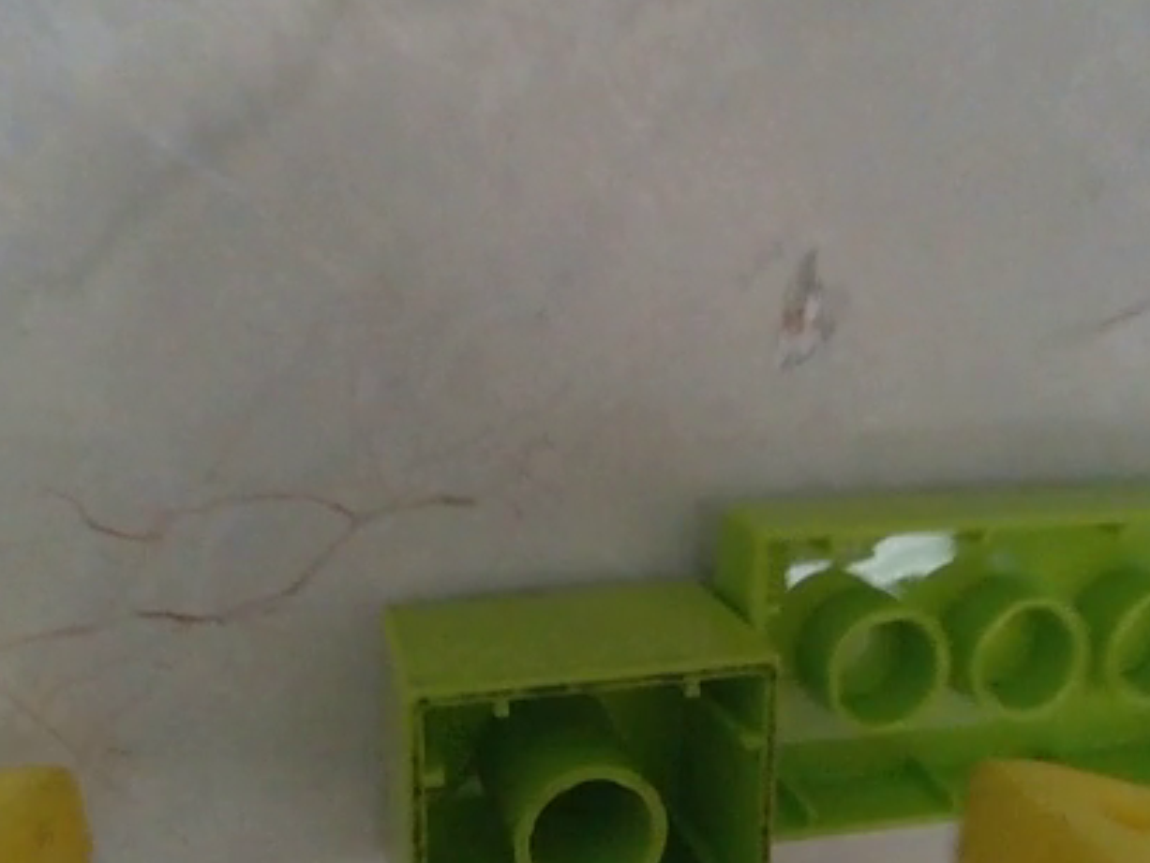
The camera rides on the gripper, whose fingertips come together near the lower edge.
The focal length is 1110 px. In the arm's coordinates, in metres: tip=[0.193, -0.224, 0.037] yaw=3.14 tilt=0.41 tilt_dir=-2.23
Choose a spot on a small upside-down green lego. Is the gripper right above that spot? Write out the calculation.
Small upside-down green lego: pixel (583, 839)
Where the gripper would land: (519, 823)
Gap right in the picture ≈ 0.007 m
Gap up in the picture ≈ -0.005 m
Picture right, in the arm's axes = (cos(yaw), sin(yaw)) = (cos(3.14), sin(3.14)) = (-1.000, 0.002)
Picture up, in the arm's axes = (-sin(yaw), cos(yaw)) = (-0.002, -1.000)
Move = gap right × picture right + gap up × picture up = 0.007 × (-1.000, 0.002) + (-0.005) × (-0.002, -1.000) = (-0.007, 0.005) m
New position = tip + move = (0.193, -0.224) + (-0.007, 0.005) = (0.186, -0.219) m
Distance to move = √((-0.007)² + 0.005²) = 0.009 m
Lined up (within 0.02 m)? 0.009 < 0.02, so yes
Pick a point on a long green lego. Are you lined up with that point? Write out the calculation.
Long green lego: pixel (1033, 659)
Where the gripper would land: (519, 823)
Gap right in the picture ≈ 0.058 m
Gap up in the picture ≈ 0.005 m
Picture right, in the arm's axes = (cos(yaw), sin(yaw)) = (cos(3.14), sin(3.14)) = (-1.000, 0.002)
Picture up, in the arm's axes = (-sin(yaw), cos(yaw)) = (-0.002, -1.000)
Move = gap right × picture right + gap up × picture up = 0.058 × (-1.000, 0.002) + 0.005 × (-0.002, -1.000) = (-0.058, -0.005) m
New position = tip + move = (0.193, -0.224) + (-0.058, -0.005) = (0.135, -0.229) m
Distance to move = √((-0.058)² + (-0.005)²) = 0.058 m
Lined up (within 0.02 m)? 0.058 ≥ 0.02, so no
